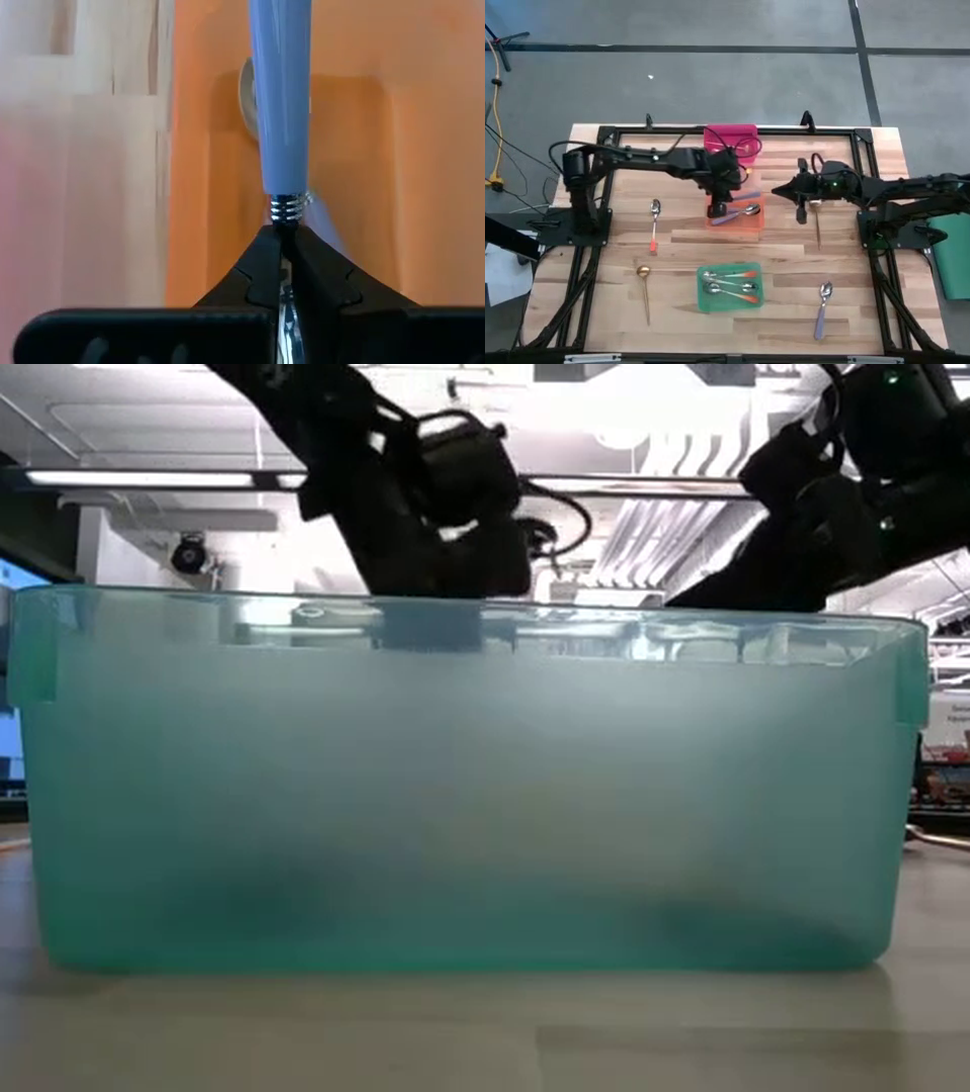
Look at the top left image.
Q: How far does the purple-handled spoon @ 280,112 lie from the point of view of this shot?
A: 0.08 m
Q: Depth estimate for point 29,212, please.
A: 0.17 m
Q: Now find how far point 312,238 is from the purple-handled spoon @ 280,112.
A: 0.04 m
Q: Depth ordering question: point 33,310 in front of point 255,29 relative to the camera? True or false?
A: false
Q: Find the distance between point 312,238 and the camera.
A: 0.09 m
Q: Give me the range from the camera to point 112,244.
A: 0.17 m
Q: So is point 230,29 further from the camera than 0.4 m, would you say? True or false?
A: false
